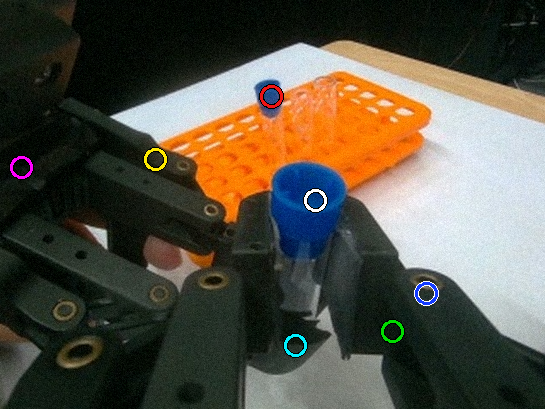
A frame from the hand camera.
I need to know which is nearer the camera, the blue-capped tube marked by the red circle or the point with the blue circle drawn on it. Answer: The point with the blue circle drawn on it
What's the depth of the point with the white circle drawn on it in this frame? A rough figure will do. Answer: 8 cm
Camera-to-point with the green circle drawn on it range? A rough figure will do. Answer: 7 cm
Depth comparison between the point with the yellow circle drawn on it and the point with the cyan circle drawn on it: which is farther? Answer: The point with the yellow circle drawn on it
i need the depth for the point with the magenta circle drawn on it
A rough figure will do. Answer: 10 cm
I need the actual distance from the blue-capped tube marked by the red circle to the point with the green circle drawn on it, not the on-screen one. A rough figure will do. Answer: 18 cm
